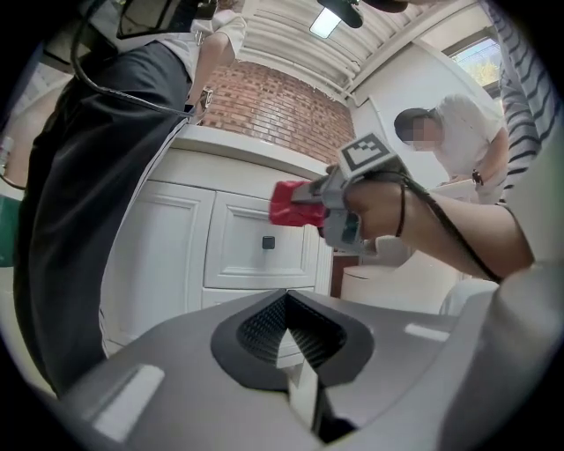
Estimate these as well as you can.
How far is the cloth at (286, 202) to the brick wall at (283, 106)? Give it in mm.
1259
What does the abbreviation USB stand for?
Universal Serial Bus
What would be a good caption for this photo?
A hand works a grey gripper in front of white cabinets, seen through a fisheye lens.
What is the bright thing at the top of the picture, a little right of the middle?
A ceiling light
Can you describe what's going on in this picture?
A wide fisheye view from low down shows a room with white cabinets, a brick-patterned wall and a pale ceiling. An arm reaches in from the right with a grey handheld gripper that has a red item at its tip. Someone in dark trousers stands on the left, and a person in a white top is in the background on the right.
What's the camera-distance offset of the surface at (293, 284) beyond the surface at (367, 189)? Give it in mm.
197
